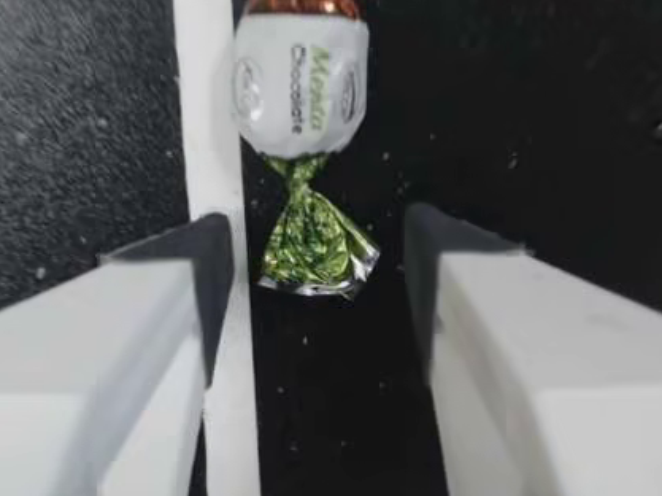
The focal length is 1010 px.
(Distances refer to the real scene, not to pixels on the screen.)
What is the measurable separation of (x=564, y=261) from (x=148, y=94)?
0.222 ft

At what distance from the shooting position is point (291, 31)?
0.13 metres

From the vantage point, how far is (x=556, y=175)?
15.3 centimetres

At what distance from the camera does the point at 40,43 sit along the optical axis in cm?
14.7

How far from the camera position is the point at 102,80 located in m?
0.15

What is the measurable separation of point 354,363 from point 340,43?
5.1 centimetres

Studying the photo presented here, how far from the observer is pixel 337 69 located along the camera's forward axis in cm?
13.5

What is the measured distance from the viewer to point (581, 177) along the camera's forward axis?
0.15 metres

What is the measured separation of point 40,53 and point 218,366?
0.179 ft

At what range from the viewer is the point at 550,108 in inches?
5.92

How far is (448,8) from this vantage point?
14.7 centimetres

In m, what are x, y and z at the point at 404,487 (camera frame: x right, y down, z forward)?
(0.012, 0.039, 0.164)

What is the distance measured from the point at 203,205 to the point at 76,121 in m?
0.02

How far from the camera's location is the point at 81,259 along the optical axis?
155mm

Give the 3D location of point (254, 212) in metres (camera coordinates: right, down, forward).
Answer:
(-0.012, -0.005, 0.153)

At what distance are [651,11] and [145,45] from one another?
0.07 metres

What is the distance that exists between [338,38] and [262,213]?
0.03 m

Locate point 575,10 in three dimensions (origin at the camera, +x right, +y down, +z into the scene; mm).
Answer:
(35, -34, 147)
